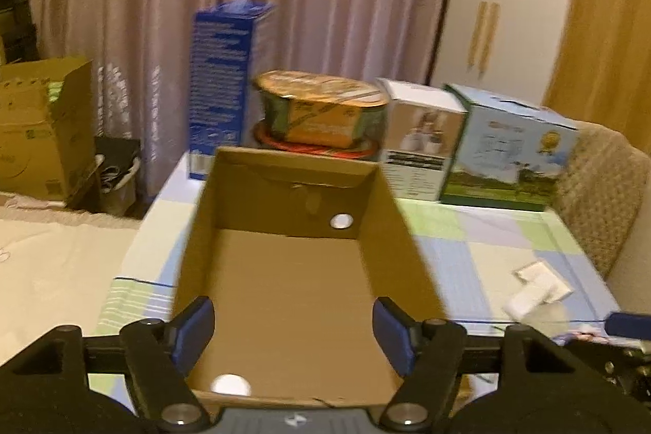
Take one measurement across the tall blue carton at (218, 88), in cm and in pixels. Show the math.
True size ~ 10.1 cm
Edges: (189, 88), (256, 90)
Size in pixels = sqrt((256 - 189)**2 + (90 - 88)**2) = 67 px
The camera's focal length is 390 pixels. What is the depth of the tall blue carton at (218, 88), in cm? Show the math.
Distance = focal length * true size / size in pixels = 390 * 10.1 / 67 = 58.8 cm
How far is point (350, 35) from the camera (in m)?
1.425
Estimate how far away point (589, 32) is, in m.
0.616
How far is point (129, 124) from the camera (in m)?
1.675
